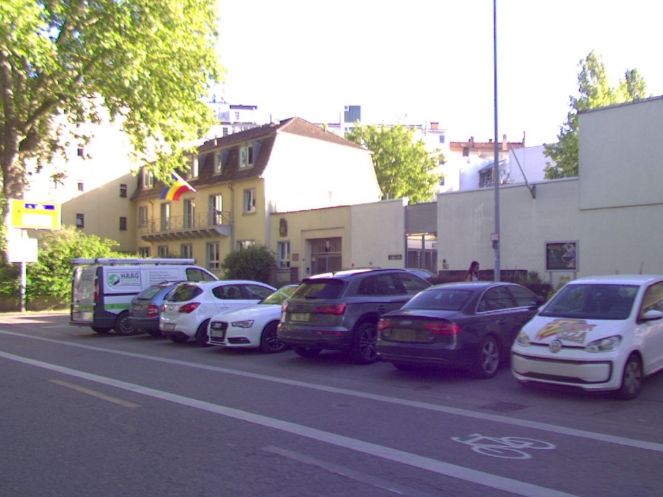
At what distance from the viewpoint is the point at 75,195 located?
4992 cm

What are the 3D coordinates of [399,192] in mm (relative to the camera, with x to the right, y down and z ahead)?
(5437, -4308, 48245)

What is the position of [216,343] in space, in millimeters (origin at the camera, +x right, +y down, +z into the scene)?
(-2297, 1885, 12857)

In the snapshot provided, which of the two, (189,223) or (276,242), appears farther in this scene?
(189,223)

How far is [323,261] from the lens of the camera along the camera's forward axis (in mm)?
36860

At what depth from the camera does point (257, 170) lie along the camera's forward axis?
40.6 metres

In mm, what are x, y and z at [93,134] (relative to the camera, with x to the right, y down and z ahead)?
(-18357, -8692, 51087)

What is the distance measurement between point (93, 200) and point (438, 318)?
4678 centimetres

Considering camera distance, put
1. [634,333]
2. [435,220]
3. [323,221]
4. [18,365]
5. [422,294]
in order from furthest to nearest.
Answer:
[323,221], [435,220], [18,365], [422,294], [634,333]

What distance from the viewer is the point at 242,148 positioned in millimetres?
41899

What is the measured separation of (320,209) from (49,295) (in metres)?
19.4

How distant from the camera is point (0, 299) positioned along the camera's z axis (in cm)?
3055

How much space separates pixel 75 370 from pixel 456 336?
6.57 meters

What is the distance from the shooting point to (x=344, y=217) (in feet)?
113

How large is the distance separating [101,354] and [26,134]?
948 inches

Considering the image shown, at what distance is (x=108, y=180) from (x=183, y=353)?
41469 mm

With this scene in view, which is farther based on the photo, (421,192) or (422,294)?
(421,192)

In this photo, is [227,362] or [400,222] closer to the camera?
[227,362]

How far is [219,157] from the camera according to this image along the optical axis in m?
44.3

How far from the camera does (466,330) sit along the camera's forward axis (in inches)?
344

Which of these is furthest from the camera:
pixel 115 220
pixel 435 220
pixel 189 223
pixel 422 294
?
pixel 115 220

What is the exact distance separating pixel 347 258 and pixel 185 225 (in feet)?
57.4

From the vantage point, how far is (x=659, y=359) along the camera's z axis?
7.54 m
